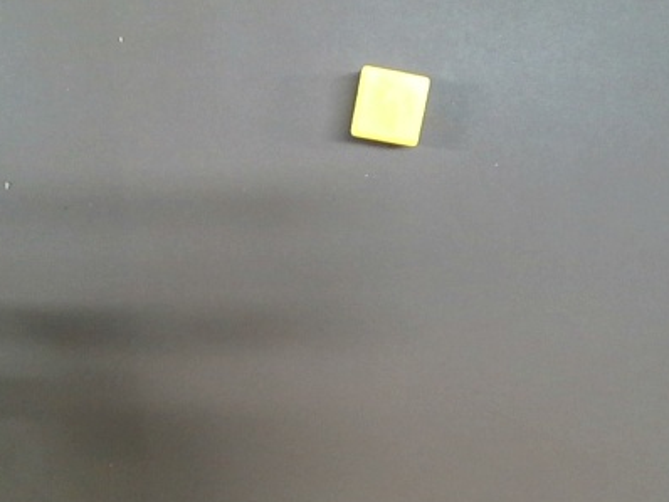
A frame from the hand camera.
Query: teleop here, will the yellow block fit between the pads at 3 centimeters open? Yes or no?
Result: no
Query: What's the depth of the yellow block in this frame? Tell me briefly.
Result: The yellow block lies at roughly 47.0 centimeters from the camera.
